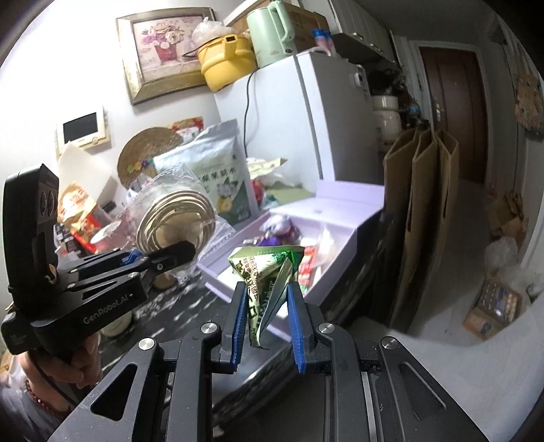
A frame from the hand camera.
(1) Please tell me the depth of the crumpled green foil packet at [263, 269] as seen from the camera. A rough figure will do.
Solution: About 12 centimetres from the camera.
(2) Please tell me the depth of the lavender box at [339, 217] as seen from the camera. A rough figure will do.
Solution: About 42 centimetres from the camera.
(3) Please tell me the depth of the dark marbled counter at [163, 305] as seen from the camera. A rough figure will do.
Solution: About 39 centimetres from the camera.
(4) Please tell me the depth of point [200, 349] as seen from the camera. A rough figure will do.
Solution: About 6 centimetres from the camera.
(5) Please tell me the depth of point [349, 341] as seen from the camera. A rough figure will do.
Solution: About 7 centimetres from the camera.
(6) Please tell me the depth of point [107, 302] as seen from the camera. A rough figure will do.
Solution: About 8 centimetres from the camera.
